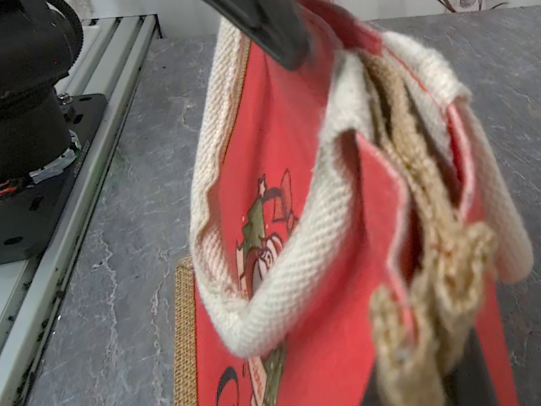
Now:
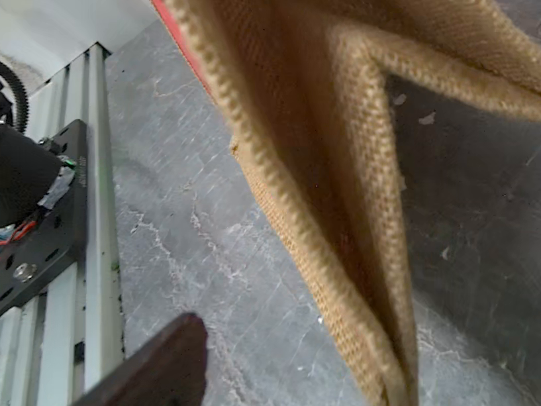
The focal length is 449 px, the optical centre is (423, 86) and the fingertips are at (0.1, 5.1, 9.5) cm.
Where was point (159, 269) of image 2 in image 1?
[99, 334]
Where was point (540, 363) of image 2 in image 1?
out of view
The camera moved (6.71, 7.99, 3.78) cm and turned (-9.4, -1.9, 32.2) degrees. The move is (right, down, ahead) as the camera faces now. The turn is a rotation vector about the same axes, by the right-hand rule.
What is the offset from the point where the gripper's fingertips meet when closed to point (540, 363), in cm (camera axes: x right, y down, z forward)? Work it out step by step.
Match in image 1: out of view, so can't triangulate
Estimated depth ≈ 16.4 cm
Right of the camera ≈ 4.2 cm
Down from the camera ≈ 9.5 cm
From the fingertips = (right, down, depth) − fingertips = (4.2, 9.5, 16.4) − (0.1, 5.1, 9.5) = (4.1, 4.4, 6.9) cm
Between the fingers? no
